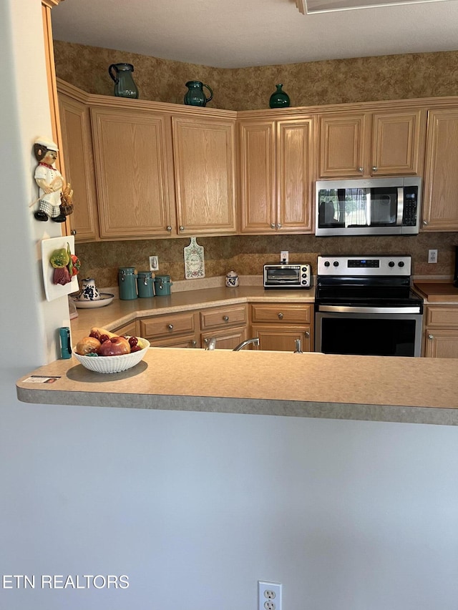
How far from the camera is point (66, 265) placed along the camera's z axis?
5.01 ft

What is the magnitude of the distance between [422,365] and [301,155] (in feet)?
8.11

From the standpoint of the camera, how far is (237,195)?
12.1 ft

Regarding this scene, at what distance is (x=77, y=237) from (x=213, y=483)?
1.97m

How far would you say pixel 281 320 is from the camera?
3.48 m

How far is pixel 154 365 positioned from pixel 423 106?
292 cm

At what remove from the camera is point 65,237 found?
1.59 m

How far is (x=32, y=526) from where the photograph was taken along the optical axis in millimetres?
1602

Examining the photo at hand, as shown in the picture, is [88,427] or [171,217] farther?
[171,217]

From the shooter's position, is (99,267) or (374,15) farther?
(99,267)

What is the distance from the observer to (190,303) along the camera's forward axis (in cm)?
332

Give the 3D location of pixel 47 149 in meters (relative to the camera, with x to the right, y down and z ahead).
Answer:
(-0.56, -0.48, 1.44)

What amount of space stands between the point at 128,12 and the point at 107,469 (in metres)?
2.52

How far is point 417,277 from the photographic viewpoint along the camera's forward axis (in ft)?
12.5

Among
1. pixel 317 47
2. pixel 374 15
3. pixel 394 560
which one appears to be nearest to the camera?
pixel 394 560

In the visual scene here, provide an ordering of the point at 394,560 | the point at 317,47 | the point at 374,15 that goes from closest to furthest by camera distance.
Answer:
the point at 394,560
the point at 374,15
the point at 317,47

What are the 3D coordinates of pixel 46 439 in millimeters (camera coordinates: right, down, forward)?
(-613, 451, 1556)

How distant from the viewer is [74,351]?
158 cm

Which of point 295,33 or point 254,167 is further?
point 254,167

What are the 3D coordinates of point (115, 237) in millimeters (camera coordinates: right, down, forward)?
(-790, -469, 3234)

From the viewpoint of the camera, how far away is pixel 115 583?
1567 mm

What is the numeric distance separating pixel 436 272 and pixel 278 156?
161cm

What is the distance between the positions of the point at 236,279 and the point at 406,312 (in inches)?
55.9
